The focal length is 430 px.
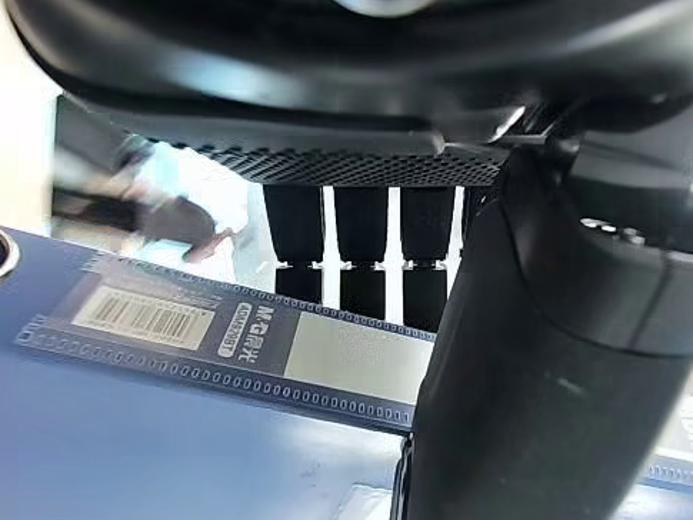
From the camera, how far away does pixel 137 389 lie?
0.106 metres

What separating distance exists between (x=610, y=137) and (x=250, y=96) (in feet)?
0.145

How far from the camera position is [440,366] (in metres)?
0.074

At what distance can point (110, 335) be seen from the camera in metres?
0.112

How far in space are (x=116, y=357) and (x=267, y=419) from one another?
3.8 cm

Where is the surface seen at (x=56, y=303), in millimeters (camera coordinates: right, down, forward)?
(-69, 11, 116)

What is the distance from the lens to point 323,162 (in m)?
0.099

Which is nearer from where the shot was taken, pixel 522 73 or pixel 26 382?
pixel 522 73

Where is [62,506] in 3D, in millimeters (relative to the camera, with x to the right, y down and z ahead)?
(-71, 62, 119)

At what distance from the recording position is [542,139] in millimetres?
58

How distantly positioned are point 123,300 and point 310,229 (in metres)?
0.054

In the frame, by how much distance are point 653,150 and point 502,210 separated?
20 millimetres

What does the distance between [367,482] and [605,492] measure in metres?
0.060

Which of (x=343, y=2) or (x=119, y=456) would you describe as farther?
(x=119, y=456)

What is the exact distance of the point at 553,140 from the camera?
0.054 metres

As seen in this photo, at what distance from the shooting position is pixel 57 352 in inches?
4.30

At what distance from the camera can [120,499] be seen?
0.117m

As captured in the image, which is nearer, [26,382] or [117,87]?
[117,87]

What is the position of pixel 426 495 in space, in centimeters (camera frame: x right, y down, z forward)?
(1.5, 4.3, 7.8)

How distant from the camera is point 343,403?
0.102 m

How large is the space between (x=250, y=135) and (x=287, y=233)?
81mm
